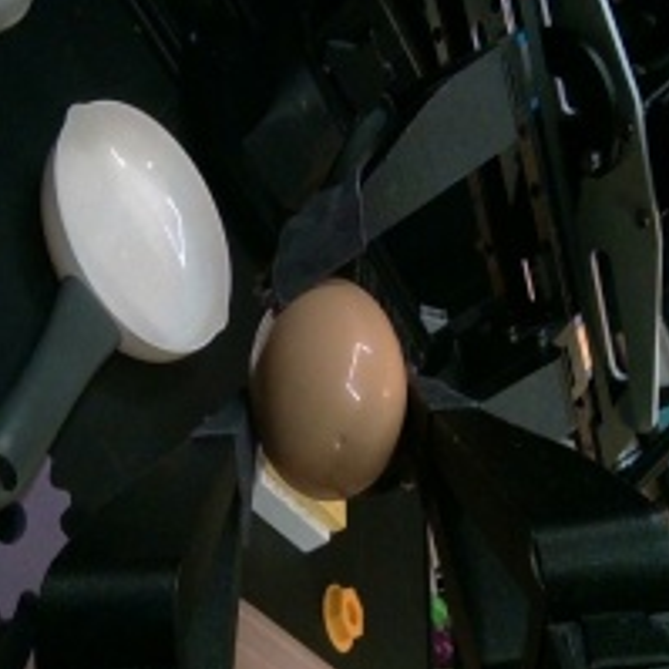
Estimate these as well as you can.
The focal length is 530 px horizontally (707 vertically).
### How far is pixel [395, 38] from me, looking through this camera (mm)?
approximately 433 mm

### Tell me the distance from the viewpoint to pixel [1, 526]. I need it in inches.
approximately 7.8 in

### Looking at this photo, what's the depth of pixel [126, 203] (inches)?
approximately 11.7 in

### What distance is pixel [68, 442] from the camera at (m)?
approximately 0.235 m

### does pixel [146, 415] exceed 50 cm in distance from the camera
no

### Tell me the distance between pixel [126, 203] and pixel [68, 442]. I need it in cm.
approximately 11.2 cm

